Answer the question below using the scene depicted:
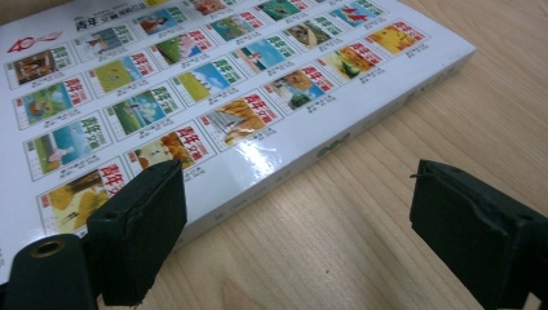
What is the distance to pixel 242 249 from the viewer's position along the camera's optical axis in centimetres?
12.0

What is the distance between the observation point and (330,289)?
0.11 meters

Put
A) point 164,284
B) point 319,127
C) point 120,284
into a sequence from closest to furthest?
point 120,284
point 164,284
point 319,127

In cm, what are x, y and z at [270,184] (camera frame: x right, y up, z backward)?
(-0.1, -1.3, -12.7)

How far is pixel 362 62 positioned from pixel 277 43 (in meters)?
0.05

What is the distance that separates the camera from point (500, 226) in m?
0.06

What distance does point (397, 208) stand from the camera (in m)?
0.13

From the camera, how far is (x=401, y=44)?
161 millimetres

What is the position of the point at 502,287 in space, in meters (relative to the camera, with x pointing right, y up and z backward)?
(0.049, -0.029, -0.060)

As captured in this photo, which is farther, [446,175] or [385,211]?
[385,211]

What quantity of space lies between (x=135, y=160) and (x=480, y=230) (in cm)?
12.6

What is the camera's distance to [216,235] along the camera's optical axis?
12.3 cm

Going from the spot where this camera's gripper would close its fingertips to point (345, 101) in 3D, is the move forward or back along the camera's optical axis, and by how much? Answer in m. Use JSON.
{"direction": "forward", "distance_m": 0.028}

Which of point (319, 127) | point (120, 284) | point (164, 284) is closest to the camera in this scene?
point (120, 284)

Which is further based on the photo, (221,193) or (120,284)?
(221,193)

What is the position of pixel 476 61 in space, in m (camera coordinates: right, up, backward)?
(0.130, 0.060, -0.178)

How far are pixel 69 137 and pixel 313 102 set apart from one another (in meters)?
0.12

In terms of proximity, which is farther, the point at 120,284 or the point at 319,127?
the point at 319,127

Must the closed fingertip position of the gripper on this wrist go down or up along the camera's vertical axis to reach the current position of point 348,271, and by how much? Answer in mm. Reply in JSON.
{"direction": "down", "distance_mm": 41}

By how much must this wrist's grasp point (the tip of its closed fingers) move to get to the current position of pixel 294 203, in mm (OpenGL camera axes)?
(1, -16, -18)

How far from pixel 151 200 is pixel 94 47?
14.8 cm

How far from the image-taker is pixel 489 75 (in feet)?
0.56

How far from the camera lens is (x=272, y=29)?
0.565ft

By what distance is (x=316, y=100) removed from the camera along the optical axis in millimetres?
141

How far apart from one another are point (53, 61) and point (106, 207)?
15.1 cm

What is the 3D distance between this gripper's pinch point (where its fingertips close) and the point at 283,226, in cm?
2.8

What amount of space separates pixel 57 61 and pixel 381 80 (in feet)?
0.60
